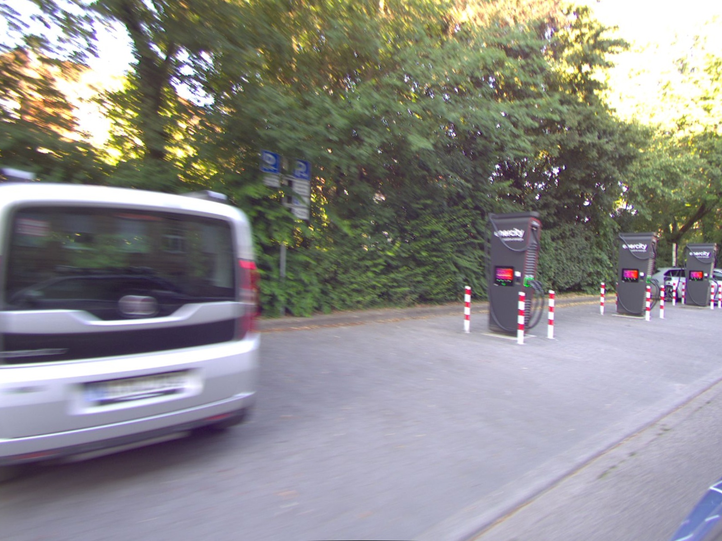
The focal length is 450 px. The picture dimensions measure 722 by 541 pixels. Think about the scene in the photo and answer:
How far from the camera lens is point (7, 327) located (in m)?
2.43

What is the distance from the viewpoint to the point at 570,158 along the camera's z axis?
1567 cm

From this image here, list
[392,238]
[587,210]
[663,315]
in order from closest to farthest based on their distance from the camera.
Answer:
[392,238] < [663,315] < [587,210]

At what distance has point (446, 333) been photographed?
8.57 metres

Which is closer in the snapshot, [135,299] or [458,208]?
[135,299]

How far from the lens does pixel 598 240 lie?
19945 millimetres

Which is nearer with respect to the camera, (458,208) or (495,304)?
(495,304)

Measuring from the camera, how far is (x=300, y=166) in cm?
954

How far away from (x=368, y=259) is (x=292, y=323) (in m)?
3.00

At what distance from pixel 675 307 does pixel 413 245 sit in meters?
10.1

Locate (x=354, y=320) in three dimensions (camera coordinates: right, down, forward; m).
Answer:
(-0.12, 1.02, 9.52)

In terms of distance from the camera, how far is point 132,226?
9.12 feet

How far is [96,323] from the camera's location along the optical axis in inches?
105

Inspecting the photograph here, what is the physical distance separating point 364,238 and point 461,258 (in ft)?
10.4

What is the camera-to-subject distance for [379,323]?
926 centimetres

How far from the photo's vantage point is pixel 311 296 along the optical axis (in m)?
9.76

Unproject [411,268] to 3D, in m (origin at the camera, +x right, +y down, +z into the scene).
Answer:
(1.39, -0.04, 12.31)

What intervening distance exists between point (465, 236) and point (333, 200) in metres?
4.86

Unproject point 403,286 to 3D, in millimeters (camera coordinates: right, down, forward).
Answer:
(1082, 397, 11283)

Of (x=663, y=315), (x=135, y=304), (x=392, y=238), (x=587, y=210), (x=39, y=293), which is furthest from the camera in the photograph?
(x=587, y=210)

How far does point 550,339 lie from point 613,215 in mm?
13724

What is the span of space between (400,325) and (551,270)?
976cm

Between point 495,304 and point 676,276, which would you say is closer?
point 495,304
